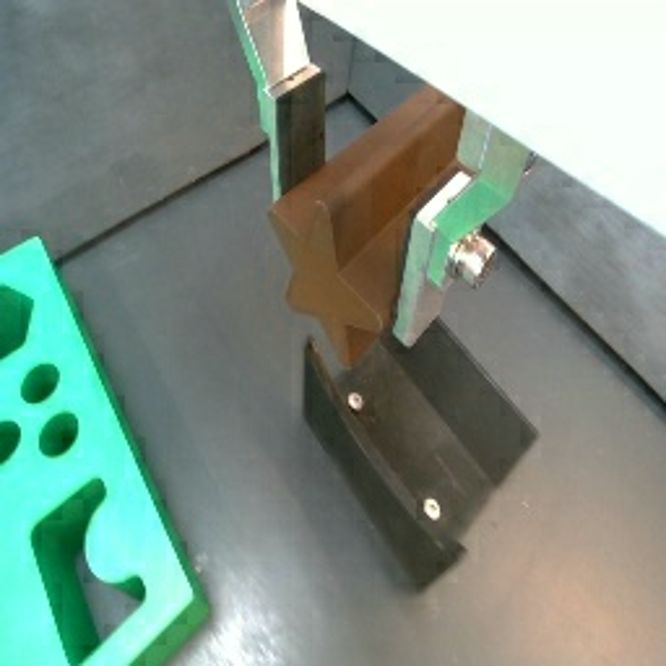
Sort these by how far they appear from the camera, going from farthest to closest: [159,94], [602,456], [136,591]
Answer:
[159,94] > [602,456] > [136,591]

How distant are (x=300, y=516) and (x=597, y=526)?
0.20 m

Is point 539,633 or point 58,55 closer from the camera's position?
point 539,633

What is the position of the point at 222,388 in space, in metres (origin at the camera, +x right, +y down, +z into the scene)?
(-0.077, 0.030, 0.308)

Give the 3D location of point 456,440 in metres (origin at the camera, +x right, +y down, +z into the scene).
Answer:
(0.095, 0.057, 0.293)

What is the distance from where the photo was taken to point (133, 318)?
0.33 metres

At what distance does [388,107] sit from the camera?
0.43m

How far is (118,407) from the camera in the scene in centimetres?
28.3

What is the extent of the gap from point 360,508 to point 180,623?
4.77 inches

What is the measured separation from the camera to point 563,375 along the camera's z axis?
0.33m

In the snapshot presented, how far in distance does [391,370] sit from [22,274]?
0.883 ft

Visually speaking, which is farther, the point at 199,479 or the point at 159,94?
the point at 159,94

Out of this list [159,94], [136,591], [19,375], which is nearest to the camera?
[136,591]

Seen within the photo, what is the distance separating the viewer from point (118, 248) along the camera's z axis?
0.36 metres

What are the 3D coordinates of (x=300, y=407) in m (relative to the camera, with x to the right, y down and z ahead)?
(-0.018, 0.040, 0.306)

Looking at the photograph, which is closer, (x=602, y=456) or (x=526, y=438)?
(x=526, y=438)

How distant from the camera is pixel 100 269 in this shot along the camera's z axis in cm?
34.8

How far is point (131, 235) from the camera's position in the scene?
0.36 metres

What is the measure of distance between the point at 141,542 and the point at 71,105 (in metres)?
0.28

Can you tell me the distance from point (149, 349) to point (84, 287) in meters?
0.08

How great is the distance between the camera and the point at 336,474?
285 mm

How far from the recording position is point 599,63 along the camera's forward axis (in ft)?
0.20

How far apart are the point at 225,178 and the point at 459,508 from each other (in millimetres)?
307
